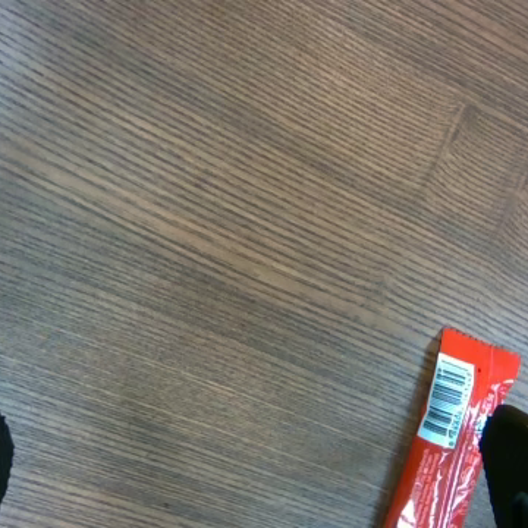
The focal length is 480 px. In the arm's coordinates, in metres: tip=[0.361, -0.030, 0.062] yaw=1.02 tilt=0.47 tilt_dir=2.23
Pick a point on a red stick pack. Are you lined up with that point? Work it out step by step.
Red stick pack: at (477, 367)
Where the gripper would land: (210, 356)
Error right in the picture: about 0.102 m
Error up in the picture: about -0.007 m
Picture right, in the arm's axes = (cos(yaw), sin(yaw)) = (cos(1.02), sin(1.02)) = (0.523, 0.852)
Picture up, in the arm's axes = (-sin(yaw), cos(yaw)) = (-0.852, 0.523)
Move = error right * picture right + error up * picture up = 0.102 * (0.523, 0.852) + (-0.007) * (-0.852, 0.523) = (0.059, 0.083) m
New position = tip + move = (0.361, -0.030) + (0.059, 0.083) = (0.420, 0.053) m
Distance to move = sqrt(0.059^2 + 0.083^2) = 0.102 m
Lined up (within 0.02 m)? 0.102 >= 0.02, so no
